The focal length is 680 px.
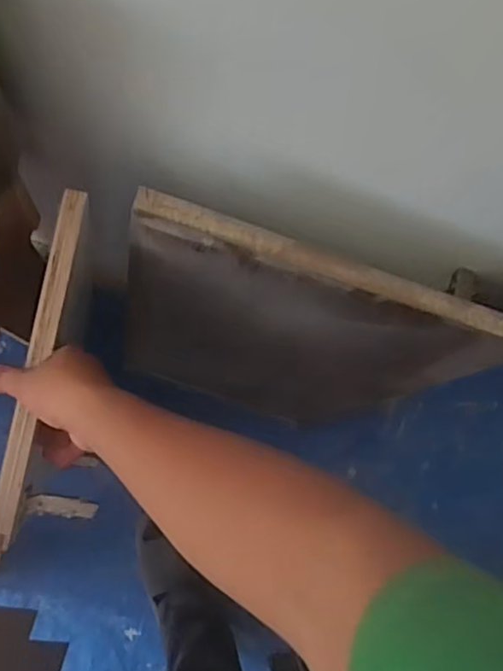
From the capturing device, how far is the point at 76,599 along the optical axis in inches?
47.33

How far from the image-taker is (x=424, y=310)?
1.850 feet

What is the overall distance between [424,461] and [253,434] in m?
0.342

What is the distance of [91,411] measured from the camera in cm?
48.1

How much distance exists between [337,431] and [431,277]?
623 millimetres

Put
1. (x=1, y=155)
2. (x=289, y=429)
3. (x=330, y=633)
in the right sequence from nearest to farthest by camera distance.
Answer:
1. (x=330, y=633)
2. (x=1, y=155)
3. (x=289, y=429)

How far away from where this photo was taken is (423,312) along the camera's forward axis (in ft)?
1.849

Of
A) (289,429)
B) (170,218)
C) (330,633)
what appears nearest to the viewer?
(330,633)

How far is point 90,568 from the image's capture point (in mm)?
1211

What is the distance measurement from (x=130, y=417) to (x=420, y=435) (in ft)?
3.173

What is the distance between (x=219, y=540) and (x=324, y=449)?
92.8cm

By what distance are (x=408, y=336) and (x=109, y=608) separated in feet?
2.865

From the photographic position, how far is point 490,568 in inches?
53.02

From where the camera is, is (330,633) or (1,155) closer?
(330,633)

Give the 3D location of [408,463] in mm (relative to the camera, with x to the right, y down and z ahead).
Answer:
(297, 252, 1325)

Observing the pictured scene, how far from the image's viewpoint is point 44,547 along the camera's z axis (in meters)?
1.202

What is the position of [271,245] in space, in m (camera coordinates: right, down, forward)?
(0.014, -0.068, 0.552)

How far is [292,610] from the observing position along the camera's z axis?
1.070 ft

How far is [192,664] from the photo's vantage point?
3.394 ft

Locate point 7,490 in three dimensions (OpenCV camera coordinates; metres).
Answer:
(-0.207, 0.132, 0.544)

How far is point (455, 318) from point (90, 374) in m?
0.295
